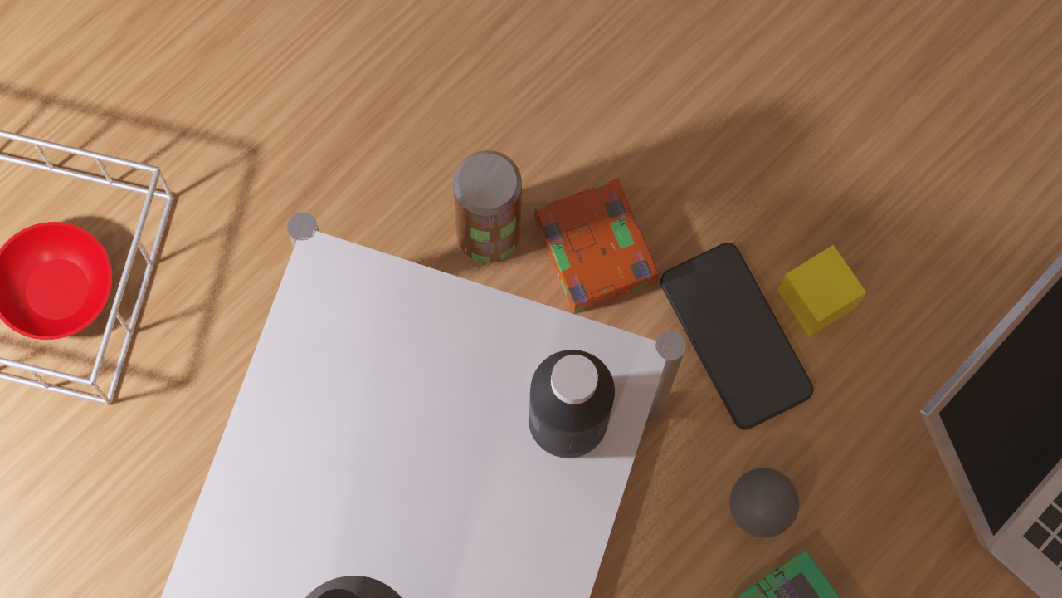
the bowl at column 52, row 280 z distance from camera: 5 ft.
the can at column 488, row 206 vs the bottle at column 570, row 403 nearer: The bottle.
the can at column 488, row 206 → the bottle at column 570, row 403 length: 1 ft.
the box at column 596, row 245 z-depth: 5 ft.
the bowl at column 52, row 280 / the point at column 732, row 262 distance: 2 ft.
